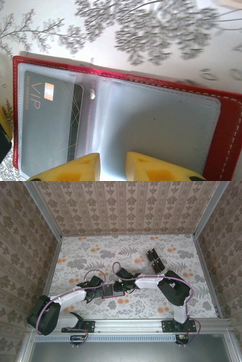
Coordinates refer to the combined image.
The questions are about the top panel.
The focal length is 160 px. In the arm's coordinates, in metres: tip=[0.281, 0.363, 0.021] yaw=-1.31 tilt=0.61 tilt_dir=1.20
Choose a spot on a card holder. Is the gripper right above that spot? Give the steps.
Card holder: at (232, 119)
Going straight down, the gripper lands at: (119, 155)
Error right in the picture: about 0.056 m
Error up in the picture: about 0.027 m
Picture right, in the arm's axes = (cos(yaw), sin(yaw)) = (cos(-1.31), sin(-1.31)) = (0.258, -0.966)
Picture up, in the arm's axes = (-sin(yaw), cos(yaw)) = (0.966, 0.258)
Move = error right * picture right + error up * picture up = 0.056 * (0.258, -0.966) + 0.027 * (0.966, 0.258) = (0.041, -0.047) m
Goal = tip + move = (0.281, 0.363) + (0.041, -0.047) = (0.322, 0.316) m
Length of the move = sqrt(0.041^2 + (-0.047)^2) = 0.062 m
Lined up (within 0.02 m)? 0.062 >= 0.02, so no
